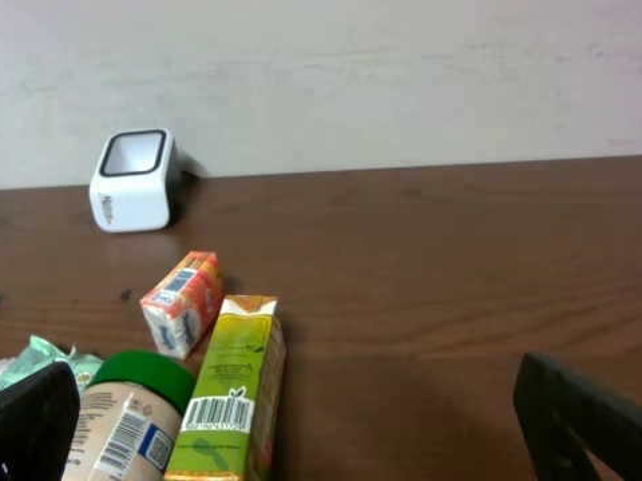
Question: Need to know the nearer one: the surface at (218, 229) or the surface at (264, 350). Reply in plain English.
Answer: Checking the surface at (218, 229) against the surface at (264, 350), the one with less depth is the surface at (264, 350).

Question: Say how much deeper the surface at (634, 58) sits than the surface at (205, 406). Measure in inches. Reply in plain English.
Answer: Compared with the surface at (205, 406), the surface at (634, 58) is farther from the lens by 12.7 inches.

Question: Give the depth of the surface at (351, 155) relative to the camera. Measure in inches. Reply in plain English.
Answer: In this image, the depth of the surface at (351, 155) is roughly 23.8 inches.

